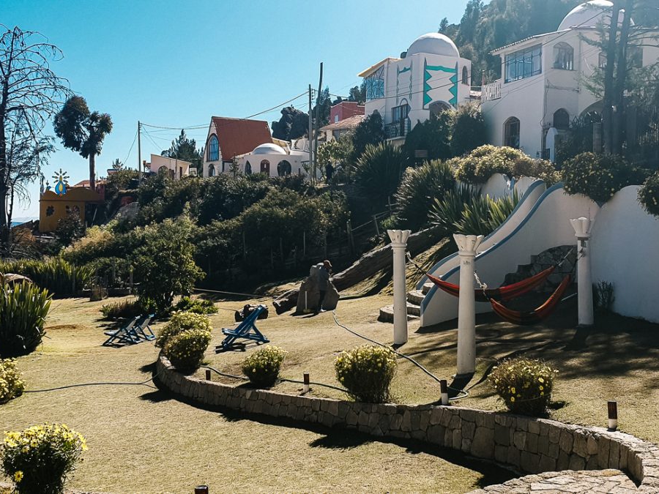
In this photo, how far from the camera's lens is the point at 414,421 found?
7.60 metres

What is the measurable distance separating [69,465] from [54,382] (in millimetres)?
6451

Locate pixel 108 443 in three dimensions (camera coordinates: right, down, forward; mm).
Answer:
(-2706, 2407, 7992)

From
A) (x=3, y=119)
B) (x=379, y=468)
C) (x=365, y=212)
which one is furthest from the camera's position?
(x=365, y=212)

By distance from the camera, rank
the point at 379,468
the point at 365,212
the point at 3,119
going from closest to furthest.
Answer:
the point at 379,468, the point at 3,119, the point at 365,212

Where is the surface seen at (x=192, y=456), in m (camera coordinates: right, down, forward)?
(-1.54, 2.36, 7.40)

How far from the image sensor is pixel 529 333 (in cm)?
1071

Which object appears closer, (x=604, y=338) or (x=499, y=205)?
(x=604, y=338)

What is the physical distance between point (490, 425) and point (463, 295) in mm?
2559

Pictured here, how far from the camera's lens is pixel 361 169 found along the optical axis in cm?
3215

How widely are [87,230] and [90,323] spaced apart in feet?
76.6

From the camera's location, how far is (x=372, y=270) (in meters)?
21.7

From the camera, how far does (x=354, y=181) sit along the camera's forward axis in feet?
118

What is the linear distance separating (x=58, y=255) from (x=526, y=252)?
3061 centimetres

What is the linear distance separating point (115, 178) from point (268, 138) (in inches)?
609

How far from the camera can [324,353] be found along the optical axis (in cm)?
1123

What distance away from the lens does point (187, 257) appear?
66.2 feet

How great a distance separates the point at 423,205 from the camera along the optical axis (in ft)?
76.5

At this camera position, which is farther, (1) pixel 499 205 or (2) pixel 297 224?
(2) pixel 297 224

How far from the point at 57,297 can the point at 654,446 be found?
24534 mm

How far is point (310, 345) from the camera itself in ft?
39.8

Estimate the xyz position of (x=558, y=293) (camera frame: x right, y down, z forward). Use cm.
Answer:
(344, 69, 1012)

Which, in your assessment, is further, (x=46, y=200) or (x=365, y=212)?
(x=46, y=200)
